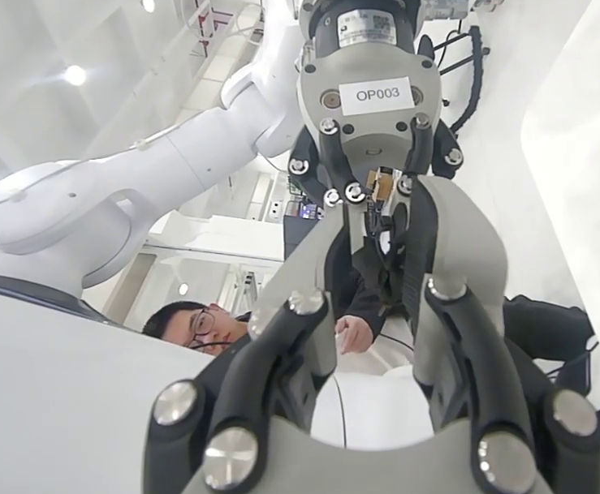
Input: the spot at pixel (58, 359) or the spot at pixel (532, 10) nearer to camera
Answer in JSON.
Output: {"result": "spot at pixel (58, 359)"}
Input: Depth estimate for the spot at pixel (575, 150), please. Report lengths in cm. Answer in JSON.
Output: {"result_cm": 31.9}
Input: Let me know the depth of the spot at pixel (526, 15). Report lengths in cm. Answer in JSON.
Output: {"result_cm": 163.7}
Input: Range to the spot at pixel (42, 186) (cm)? Answer in JSON.
Output: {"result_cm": 43.7}
Input: I want to know how far the spot at pixel (234, 124) is from the camera. Report lengths in cm. Answer in JSON.
Output: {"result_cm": 45.6}
Input: How far is the spot at pixel (58, 359) away from the spot at pixel (532, 10) (cm)? Answer in JSON.
Output: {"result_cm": 231.3}
